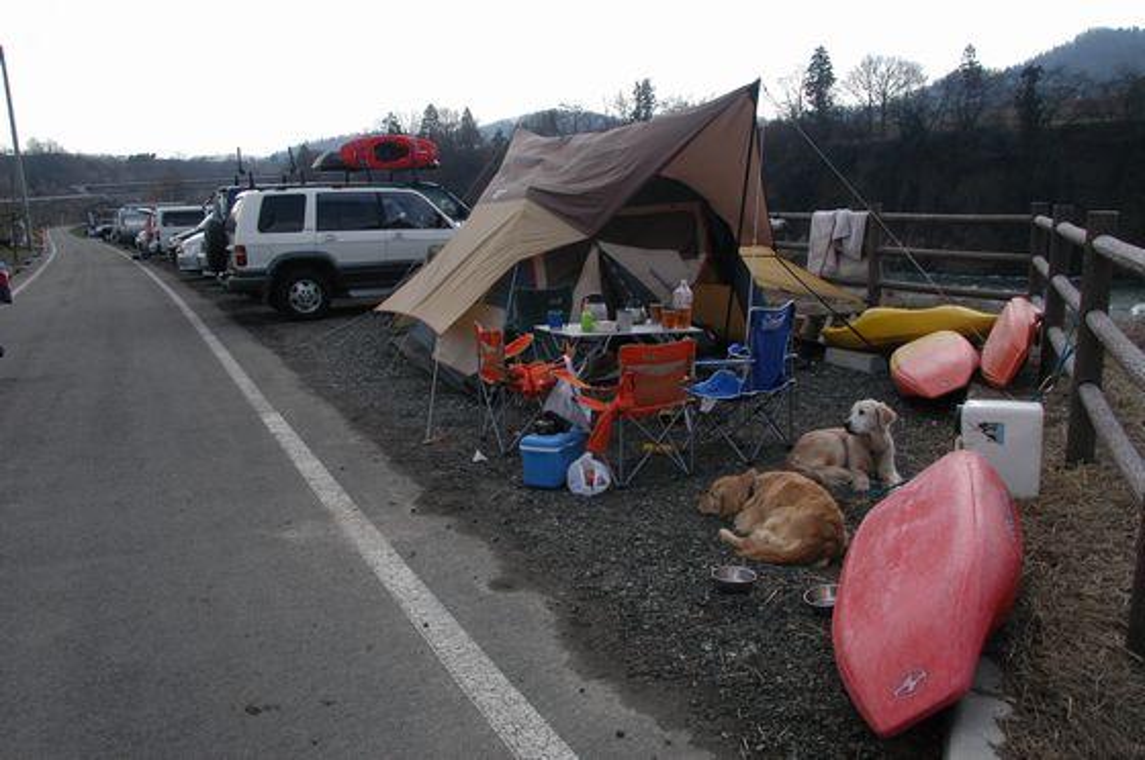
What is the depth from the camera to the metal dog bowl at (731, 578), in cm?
411.5
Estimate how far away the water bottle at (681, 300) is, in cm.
783.6
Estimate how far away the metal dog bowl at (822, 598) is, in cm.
389.4
